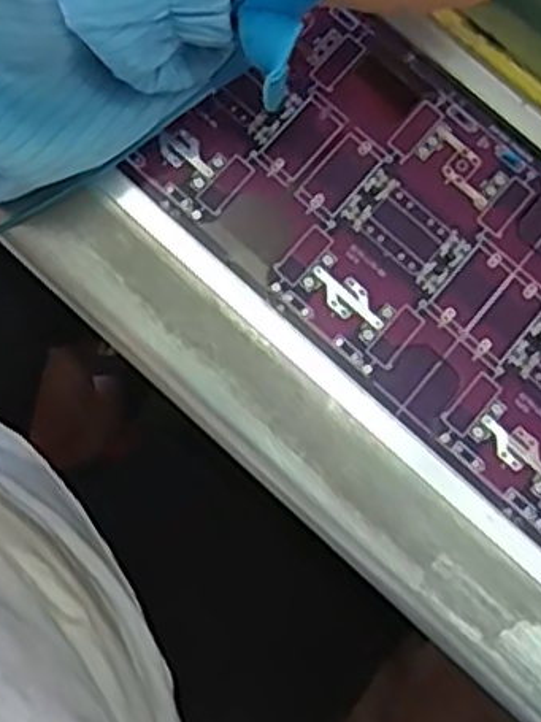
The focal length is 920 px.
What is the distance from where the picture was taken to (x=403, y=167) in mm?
351

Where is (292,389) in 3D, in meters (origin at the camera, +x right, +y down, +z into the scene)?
(0.008, 0.009, 0.333)

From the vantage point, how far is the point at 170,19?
0.26m

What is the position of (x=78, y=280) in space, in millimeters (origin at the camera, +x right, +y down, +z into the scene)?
(-69, -29, 327)

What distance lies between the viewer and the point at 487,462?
1.156ft

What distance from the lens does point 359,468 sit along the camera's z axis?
33.3 centimetres

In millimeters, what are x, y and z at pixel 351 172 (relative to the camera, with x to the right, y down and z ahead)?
(31, -73, 349)

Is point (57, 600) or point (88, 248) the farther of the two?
point (57, 600)

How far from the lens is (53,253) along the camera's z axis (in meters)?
0.33

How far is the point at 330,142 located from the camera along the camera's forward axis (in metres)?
0.35

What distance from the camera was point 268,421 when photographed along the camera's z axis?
33.2 centimetres

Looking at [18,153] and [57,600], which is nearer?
[18,153]

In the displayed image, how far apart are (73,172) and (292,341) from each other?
0.10m

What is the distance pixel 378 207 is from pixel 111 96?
0.11m

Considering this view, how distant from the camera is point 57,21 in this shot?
255mm

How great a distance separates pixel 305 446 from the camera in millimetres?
333

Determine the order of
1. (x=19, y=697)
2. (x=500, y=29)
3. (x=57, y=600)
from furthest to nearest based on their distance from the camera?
(x=57, y=600)
(x=500, y=29)
(x=19, y=697)

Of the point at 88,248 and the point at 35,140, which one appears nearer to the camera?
the point at 35,140

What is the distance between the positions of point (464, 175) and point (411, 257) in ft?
0.13

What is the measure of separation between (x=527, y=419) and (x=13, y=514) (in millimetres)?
223

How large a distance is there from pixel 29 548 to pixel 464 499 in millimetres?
180

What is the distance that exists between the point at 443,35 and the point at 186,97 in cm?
11.3

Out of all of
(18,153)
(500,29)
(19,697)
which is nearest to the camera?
(18,153)
